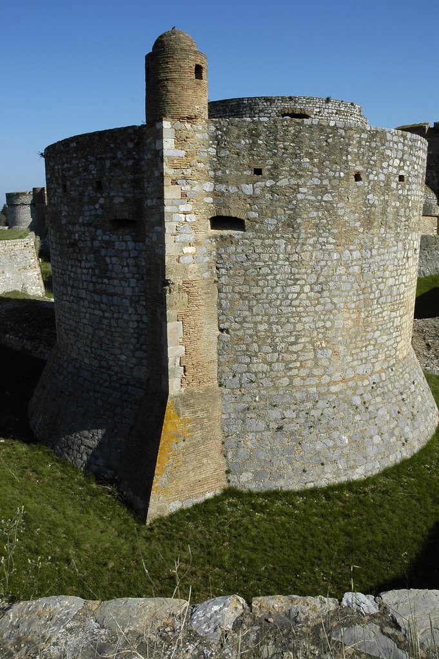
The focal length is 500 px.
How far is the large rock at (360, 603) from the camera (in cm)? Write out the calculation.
Endpoints: (341, 599), (379, 608)
Actual span ≈ 32.1 cm
Apparent span = √((379 - 341)² + (608 - 599)²) = 39 px
Distance from the camera = focal length × actual span / apparent span = 500 × 32.1 / 39 = 411.5 cm
